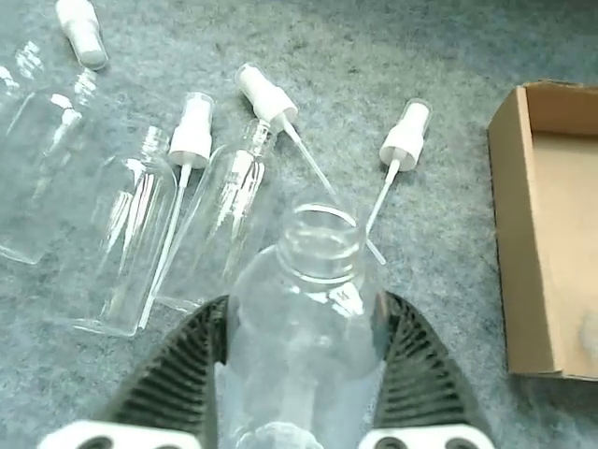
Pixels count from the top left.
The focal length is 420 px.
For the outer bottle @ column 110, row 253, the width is 5.0 cm.
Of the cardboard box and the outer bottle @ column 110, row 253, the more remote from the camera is the cardboard box.
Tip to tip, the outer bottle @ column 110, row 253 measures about 9.7 cm.
